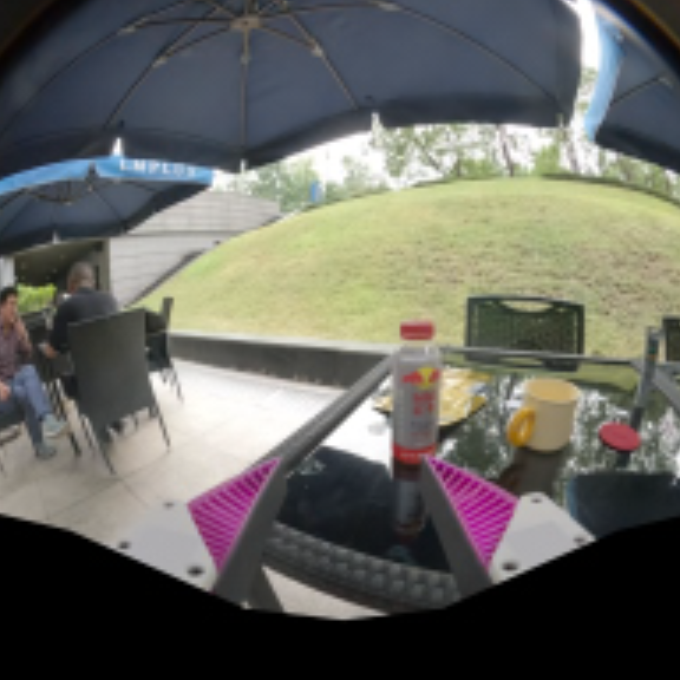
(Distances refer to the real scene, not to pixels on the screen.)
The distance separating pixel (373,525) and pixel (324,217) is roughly 5757 millimeters.
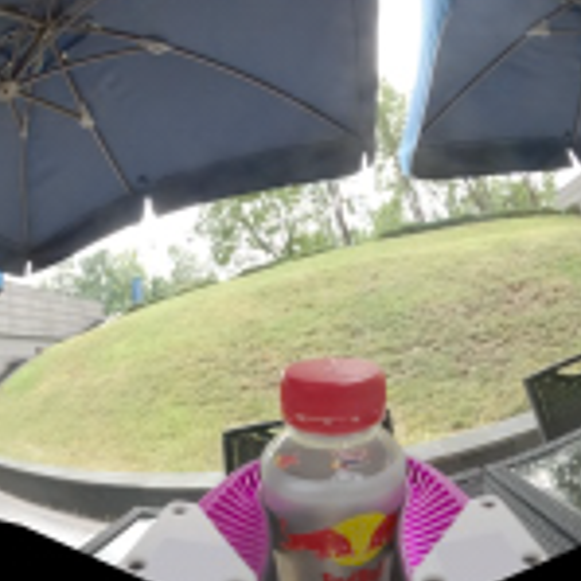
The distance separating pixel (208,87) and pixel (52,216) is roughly 1366 millimeters.
